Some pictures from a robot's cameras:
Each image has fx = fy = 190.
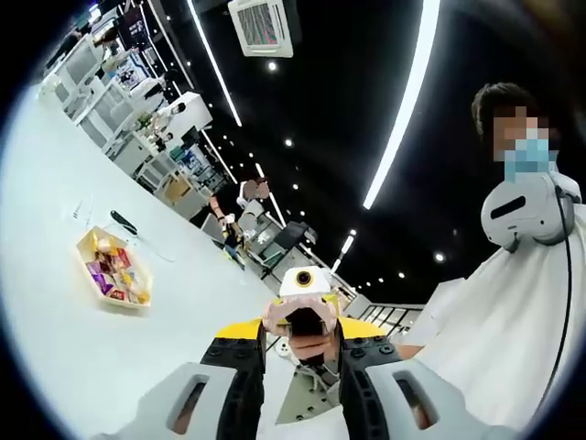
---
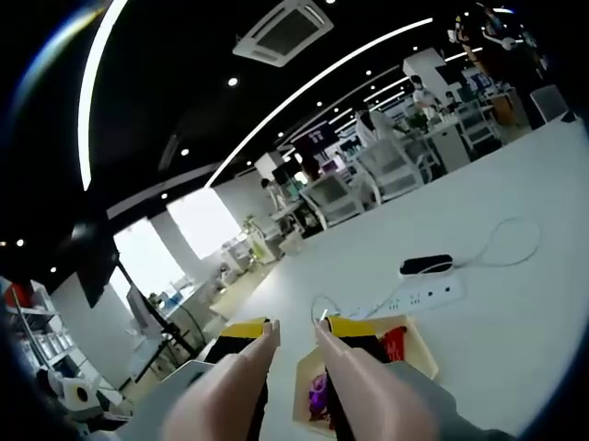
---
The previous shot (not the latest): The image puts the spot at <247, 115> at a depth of 3.73 meters.
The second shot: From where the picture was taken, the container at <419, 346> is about 0.18 meters away.
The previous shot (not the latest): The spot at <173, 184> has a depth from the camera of 3.68 meters.
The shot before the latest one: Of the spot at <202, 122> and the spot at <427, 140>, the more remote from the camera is the spot at <202, 122>.
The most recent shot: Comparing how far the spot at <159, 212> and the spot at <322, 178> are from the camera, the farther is the spot at <159, 212>.
